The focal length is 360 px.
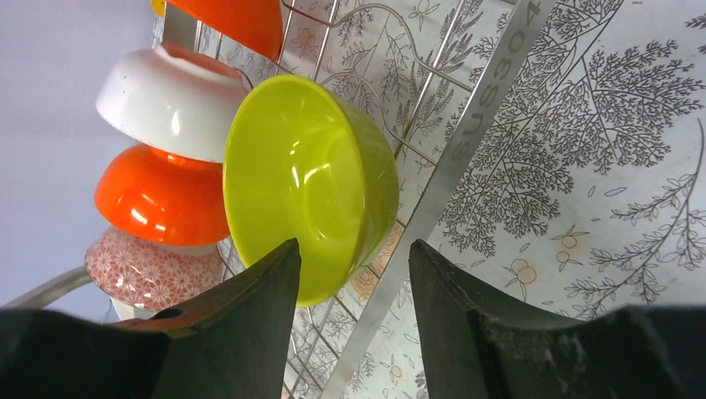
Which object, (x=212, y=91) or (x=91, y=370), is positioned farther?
(x=212, y=91)

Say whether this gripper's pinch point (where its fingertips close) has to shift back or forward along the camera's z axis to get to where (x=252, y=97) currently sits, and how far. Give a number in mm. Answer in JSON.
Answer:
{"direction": "forward", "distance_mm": 36}

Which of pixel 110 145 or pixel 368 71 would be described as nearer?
pixel 368 71

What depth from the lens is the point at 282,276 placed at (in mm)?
114

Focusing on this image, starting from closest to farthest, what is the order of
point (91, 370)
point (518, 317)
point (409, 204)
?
point (91, 370) → point (518, 317) → point (409, 204)

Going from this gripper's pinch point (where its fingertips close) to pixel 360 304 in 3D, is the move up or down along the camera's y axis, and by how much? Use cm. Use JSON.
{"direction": "down", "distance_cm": 6.4}

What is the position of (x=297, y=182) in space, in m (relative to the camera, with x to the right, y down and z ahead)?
(-0.038, -0.014, 0.231)

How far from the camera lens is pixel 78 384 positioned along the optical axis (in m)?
0.037

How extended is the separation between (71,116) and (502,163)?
1.949 ft

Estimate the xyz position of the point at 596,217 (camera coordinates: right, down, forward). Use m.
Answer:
(0.120, 0.007, 0.178)

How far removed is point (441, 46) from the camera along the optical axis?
0.220 metres

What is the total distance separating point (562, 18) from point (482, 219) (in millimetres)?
113

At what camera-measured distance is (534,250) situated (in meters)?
0.199

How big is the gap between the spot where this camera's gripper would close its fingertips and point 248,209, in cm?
9.5

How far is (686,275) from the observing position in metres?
0.158

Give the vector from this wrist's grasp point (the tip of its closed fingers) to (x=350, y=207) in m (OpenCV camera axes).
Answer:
(-0.003, -0.016, 0.066)

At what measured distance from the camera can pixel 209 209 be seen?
0.274 metres

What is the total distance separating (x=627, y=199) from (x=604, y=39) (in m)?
0.076

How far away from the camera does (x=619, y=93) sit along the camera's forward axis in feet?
0.543

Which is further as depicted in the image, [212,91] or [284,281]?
[212,91]

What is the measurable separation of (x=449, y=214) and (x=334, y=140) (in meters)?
0.087

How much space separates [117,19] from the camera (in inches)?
18.45

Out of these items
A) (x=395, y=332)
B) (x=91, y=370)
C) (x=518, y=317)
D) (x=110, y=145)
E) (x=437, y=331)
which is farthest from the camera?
(x=110, y=145)

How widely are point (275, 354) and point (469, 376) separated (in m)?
0.059

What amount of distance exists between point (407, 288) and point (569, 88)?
161 mm

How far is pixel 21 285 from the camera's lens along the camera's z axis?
2.146ft

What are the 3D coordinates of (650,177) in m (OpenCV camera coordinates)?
(0.134, -0.012, 0.162)
